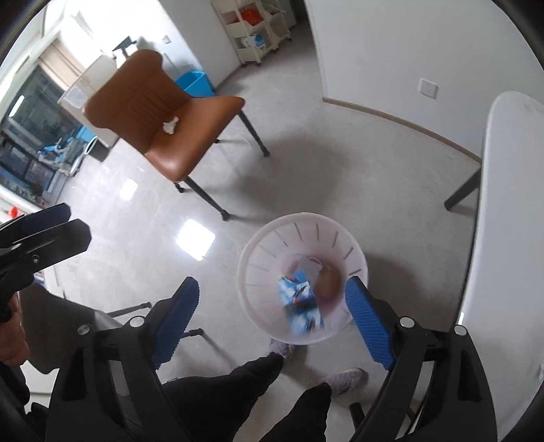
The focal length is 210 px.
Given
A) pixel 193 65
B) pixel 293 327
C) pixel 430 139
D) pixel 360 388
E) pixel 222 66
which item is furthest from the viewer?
pixel 222 66

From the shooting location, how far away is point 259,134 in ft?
4.114

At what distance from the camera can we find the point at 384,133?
1.014 metres

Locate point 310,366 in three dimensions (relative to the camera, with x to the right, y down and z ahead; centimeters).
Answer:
(16.5, 60.8, 73.6)

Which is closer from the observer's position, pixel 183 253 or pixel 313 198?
pixel 313 198

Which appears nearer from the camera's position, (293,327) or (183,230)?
(293,327)

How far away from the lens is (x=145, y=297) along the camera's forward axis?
3.618 feet

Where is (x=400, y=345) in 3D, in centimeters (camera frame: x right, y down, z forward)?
(5.4, 5.1, 6.4)

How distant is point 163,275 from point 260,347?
0.707 metres

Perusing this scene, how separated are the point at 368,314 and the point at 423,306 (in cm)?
90.6

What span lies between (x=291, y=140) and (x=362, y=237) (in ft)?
2.252

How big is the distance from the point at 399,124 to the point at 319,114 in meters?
0.519

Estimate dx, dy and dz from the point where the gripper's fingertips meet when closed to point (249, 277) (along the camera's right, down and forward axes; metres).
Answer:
(-0.048, 0.078, 0.310)

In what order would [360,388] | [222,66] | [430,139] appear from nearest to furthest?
[360,388] < [430,139] < [222,66]

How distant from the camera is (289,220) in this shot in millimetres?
430

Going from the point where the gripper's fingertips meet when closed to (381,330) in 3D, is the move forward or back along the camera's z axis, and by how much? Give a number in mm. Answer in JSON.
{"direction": "back", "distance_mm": 53}

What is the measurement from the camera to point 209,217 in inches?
45.07

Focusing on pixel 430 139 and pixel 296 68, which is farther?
pixel 296 68

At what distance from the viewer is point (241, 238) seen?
3.419 feet

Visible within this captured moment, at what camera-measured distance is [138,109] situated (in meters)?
0.745

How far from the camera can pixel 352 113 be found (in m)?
1.117

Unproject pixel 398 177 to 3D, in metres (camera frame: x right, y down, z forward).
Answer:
(0.646, -0.232, 0.908)

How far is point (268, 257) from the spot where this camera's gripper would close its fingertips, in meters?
0.369

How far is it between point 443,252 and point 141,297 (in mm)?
1726

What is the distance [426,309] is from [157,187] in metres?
1.805

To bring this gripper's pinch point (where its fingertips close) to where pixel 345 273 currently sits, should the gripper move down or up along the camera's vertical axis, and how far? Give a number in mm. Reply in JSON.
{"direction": "down", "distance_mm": 87}

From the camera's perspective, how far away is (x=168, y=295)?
41.62 inches
